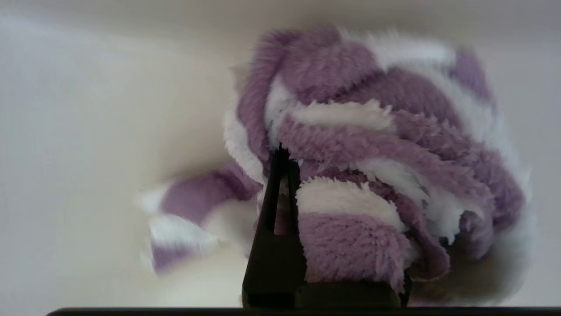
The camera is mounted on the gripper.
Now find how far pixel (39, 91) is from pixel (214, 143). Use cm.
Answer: about 11.9 cm
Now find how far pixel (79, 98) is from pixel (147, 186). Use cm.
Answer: about 7.1 cm
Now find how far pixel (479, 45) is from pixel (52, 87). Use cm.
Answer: about 25.4 cm
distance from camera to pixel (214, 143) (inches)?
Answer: about 7.0 in
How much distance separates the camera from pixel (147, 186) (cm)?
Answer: about 18.9 cm
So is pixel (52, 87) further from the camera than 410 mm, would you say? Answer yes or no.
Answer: no
